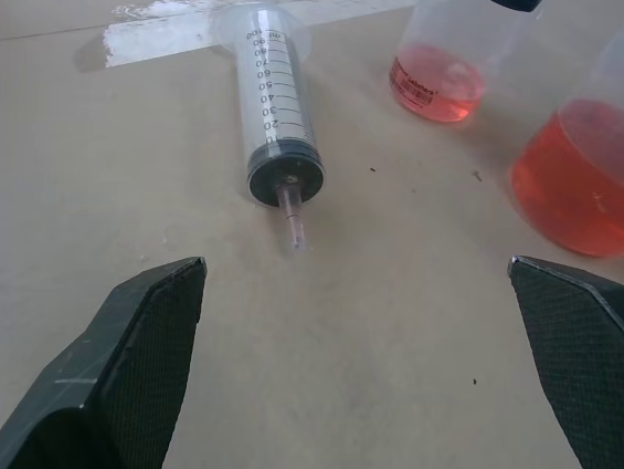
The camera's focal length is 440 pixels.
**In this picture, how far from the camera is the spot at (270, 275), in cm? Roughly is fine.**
About 18 centimetres.

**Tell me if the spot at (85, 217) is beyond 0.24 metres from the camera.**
No.

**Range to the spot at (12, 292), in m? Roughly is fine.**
About 0.15 metres.

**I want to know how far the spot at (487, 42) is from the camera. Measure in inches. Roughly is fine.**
About 9 inches.

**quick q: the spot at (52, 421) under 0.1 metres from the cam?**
Yes.

